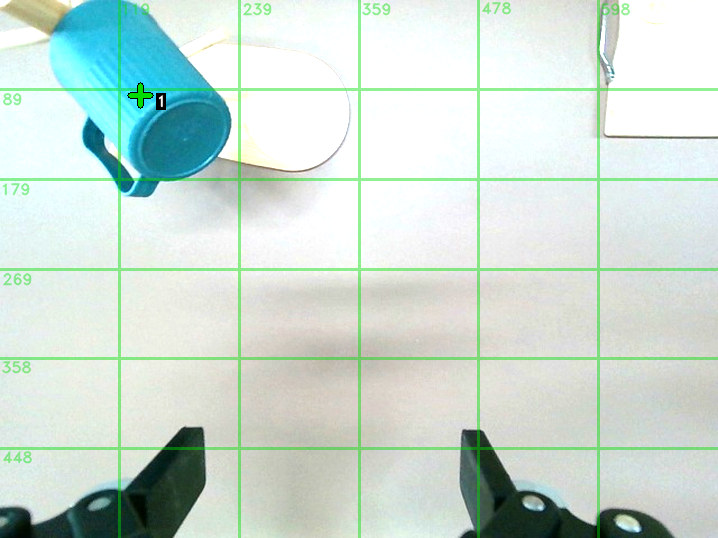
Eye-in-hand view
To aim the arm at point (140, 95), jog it 125 millimetres left and 162 millimetres up.
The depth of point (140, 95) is 263 millimetres.
